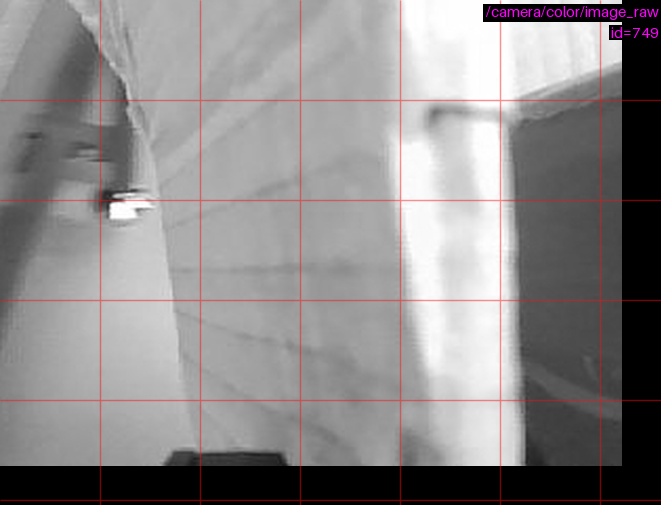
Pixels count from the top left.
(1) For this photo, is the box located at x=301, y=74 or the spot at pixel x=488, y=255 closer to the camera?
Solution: The spot at pixel x=488, y=255.
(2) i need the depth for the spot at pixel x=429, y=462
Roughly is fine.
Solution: 7cm.
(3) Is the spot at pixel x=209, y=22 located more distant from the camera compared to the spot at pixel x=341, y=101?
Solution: Yep.
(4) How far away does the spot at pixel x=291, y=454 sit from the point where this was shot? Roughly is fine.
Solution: 11cm.
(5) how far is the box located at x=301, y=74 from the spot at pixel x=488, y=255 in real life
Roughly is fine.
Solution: 3cm.
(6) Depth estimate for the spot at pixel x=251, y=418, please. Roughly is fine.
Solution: 14cm.
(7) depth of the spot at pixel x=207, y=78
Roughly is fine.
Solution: 15cm.
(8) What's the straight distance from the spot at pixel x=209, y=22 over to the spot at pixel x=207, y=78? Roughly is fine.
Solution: 1cm.
